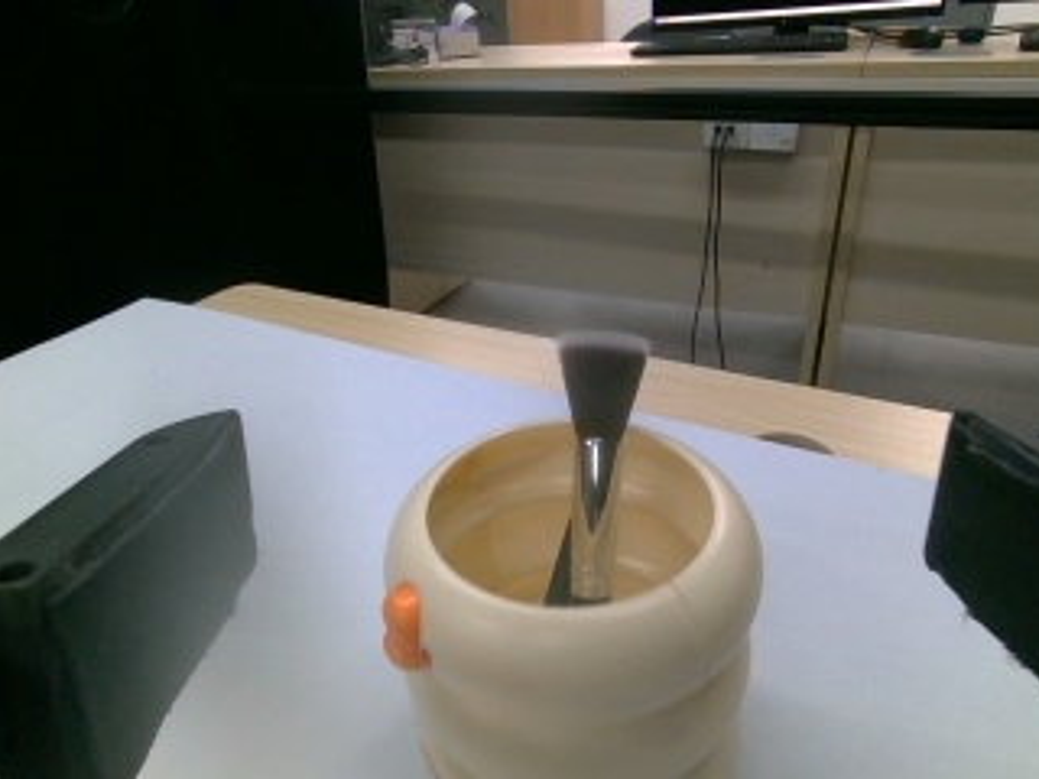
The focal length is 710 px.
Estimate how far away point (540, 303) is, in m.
1.757
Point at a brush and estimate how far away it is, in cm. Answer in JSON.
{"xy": [605, 355], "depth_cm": 20.0}
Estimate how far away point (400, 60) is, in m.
1.785
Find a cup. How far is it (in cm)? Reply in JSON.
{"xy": [589, 689], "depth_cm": 15.6}
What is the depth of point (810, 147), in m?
1.301
